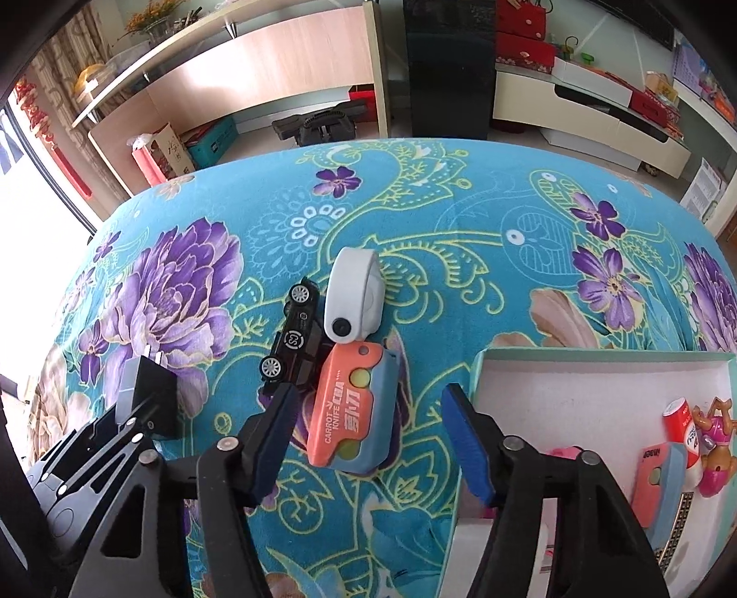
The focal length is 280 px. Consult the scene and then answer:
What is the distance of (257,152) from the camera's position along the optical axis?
44.06 inches

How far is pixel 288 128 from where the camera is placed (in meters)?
0.927

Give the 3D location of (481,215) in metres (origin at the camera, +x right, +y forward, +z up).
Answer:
(0.088, 0.197, 0.078)

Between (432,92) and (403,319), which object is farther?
(432,92)

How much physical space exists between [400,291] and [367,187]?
0.104m

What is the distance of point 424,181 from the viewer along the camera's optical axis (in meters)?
0.218

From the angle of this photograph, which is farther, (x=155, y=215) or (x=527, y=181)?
(x=155, y=215)

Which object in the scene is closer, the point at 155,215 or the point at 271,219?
the point at 271,219

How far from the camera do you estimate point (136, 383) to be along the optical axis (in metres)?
0.136

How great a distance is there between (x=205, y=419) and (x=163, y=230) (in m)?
0.235

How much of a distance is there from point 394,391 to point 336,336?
0.042 meters

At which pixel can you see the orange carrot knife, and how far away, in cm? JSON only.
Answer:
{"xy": [348, 410], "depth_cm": 13.5}

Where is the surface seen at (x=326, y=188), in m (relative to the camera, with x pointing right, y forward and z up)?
(-0.036, 0.229, 0.113)

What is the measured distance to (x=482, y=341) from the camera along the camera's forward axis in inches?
6.28

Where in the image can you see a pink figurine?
[716, 456]

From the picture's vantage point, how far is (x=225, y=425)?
0.153m

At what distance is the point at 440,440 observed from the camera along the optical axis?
13.8cm

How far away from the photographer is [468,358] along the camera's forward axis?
0.156 m

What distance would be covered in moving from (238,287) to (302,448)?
12.6 centimetres

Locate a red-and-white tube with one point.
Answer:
(687, 428)
